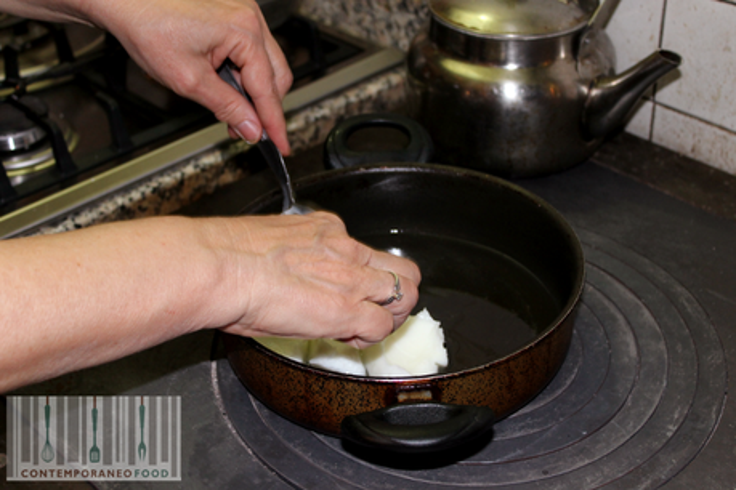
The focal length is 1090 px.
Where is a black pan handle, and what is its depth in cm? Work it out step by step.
Pixel: (417, 426)
Opposite edges: (340, 431), (494, 421)
Size in the image = √((494 − 340)² + (431 − 421)²) = 154 px
Actual size ≈ 9.0 cm
Distance = focal length × actual size ÷ size in the image = 1090 × 9.0 ÷ 154 = 63.7 cm
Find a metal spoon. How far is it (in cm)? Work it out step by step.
Pixel: (268, 151)
Opposite edges: (225, 61), (300, 213)
Size in the image = √((300 − 225)² + (213 − 61)²) = 169 px
Actual size ≈ 12.6 cm
Distance = focal length × actual size ÷ size in the image = 1090 × 12.6 ÷ 169 = 81.3 cm
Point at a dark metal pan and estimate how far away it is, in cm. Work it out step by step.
Pixel: (462, 289)
Opposite edges: (308, 426), (542, 202)
Size in the image = √((542 − 308)² + (426 − 202)²) = 324 px
Actual size ≈ 24.3 cm
Distance = focal length × actual size ÷ size in the image = 1090 × 24.3 ÷ 324 = 81.8 cm
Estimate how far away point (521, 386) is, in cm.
69.4
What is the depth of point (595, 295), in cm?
83.5
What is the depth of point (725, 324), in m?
0.81
